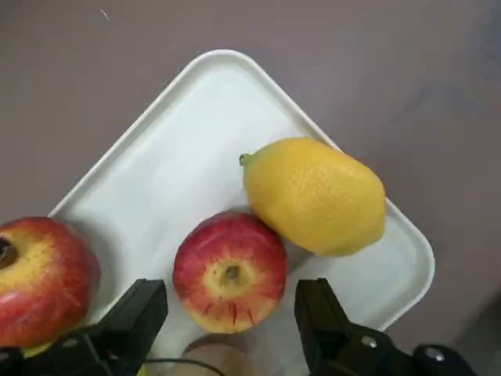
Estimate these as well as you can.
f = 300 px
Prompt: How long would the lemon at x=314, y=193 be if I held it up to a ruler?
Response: Roughly 10 cm

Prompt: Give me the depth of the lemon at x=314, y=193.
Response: Roughly 15 cm

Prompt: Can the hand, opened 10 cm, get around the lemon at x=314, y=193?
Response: Yes

